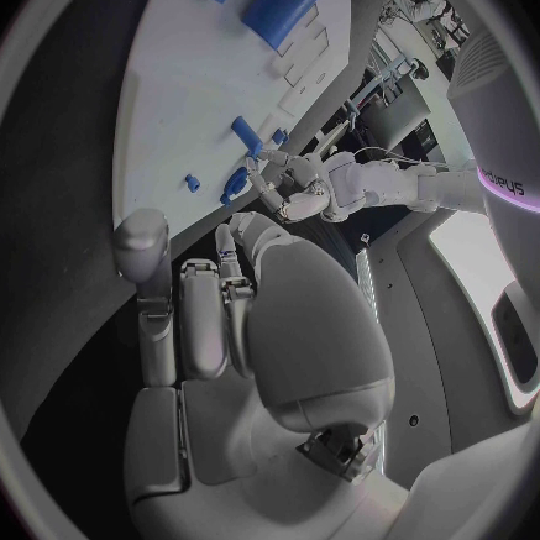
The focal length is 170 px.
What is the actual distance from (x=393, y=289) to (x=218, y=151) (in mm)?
2513

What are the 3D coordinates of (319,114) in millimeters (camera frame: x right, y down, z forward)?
(159, -394, 423)

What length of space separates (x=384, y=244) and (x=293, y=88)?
3.26 metres

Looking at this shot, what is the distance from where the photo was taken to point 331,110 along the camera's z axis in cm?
48.9

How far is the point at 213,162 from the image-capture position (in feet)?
0.61

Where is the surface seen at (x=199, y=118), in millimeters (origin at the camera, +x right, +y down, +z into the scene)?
(-59, -102, 109)

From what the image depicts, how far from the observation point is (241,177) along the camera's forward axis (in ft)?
0.99

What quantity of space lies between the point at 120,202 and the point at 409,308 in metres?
2.37

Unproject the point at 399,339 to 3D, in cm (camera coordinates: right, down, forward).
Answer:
(145.4, 63.2, 147.9)

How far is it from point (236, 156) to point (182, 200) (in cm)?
10.4

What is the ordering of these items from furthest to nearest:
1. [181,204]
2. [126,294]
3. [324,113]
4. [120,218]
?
[324,113] > [126,294] > [181,204] > [120,218]

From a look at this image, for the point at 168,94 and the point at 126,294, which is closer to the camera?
the point at 168,94

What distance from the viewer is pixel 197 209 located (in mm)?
259

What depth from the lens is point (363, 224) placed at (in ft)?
10.29

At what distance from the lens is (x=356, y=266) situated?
3.06m

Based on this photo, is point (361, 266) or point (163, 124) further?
point (361, 266)

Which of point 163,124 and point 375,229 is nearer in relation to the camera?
point 163,124

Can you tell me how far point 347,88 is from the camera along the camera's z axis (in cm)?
39.7

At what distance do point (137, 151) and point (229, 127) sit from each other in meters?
0.11

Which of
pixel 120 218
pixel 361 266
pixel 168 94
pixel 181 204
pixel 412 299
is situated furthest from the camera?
pixel 361 266

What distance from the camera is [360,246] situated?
3.28m

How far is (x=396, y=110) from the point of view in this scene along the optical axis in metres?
0.91

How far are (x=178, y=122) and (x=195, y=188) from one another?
70 mm
